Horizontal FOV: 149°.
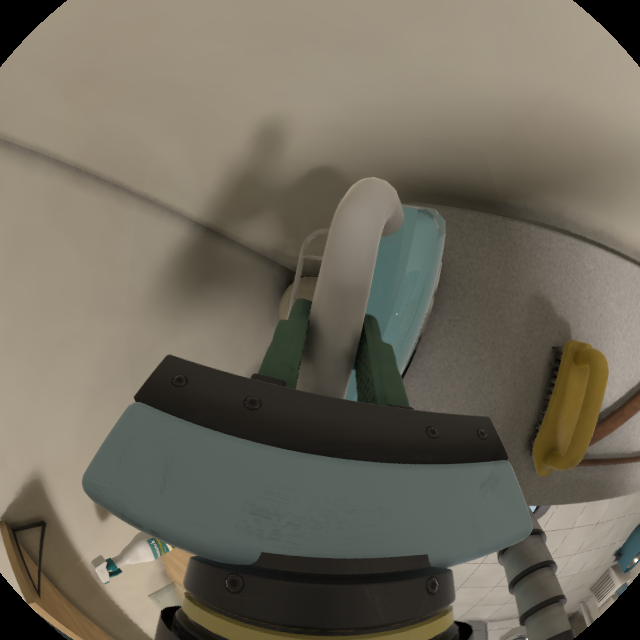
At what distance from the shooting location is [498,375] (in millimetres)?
226

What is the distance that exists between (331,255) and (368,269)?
2.0 centimetres

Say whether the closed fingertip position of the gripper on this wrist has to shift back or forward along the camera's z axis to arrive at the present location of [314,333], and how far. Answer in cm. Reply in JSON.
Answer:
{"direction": "back", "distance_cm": 2.8}

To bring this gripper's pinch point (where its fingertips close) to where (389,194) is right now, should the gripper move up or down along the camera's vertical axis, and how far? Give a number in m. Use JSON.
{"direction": "up", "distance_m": 0.078}

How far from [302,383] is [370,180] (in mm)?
127

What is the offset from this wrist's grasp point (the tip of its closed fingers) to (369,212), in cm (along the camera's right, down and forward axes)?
(1.8, -5.7, -3.3)

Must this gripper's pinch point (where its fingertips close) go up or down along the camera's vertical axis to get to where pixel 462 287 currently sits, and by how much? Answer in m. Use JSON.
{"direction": "up", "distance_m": 0.038}

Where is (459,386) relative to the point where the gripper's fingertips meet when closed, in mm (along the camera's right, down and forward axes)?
(151, 76, 90)

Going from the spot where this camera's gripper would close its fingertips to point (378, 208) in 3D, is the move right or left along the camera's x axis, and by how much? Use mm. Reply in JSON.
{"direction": "right", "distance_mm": 24}

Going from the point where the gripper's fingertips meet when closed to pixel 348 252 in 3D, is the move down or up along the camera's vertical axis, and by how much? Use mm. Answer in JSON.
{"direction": "up", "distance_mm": 34}

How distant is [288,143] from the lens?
23.4 centimetres

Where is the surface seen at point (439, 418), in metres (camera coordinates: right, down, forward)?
(0.037, 0.030, 0.066)

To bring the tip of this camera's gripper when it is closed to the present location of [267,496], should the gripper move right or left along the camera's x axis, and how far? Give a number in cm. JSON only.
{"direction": "left", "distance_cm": 1.8}

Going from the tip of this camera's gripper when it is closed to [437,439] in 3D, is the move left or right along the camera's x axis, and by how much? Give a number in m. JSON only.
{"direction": "right", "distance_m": 0.025}

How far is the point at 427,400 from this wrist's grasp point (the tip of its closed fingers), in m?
0.180

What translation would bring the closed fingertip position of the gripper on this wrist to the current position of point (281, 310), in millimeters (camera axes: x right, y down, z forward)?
(-152, -36, 761)

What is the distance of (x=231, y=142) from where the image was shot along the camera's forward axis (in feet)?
0.771

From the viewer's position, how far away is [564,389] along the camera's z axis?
0.536ft

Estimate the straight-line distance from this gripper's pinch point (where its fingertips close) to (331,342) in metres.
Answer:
0.033
